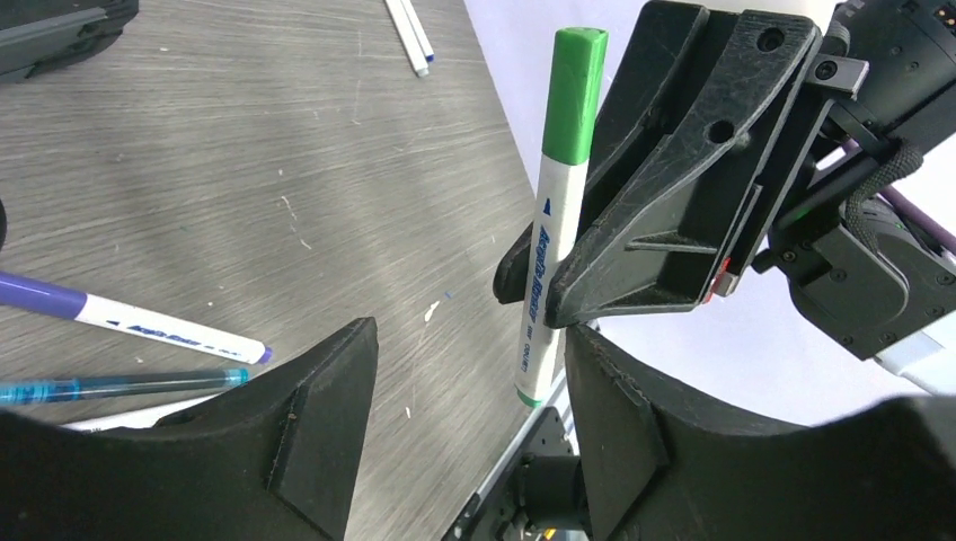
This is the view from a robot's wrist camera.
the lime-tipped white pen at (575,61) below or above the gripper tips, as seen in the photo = above
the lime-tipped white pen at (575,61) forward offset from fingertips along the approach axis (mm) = 24
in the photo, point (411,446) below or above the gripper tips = below
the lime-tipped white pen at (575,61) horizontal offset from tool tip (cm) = 2.4 to the right
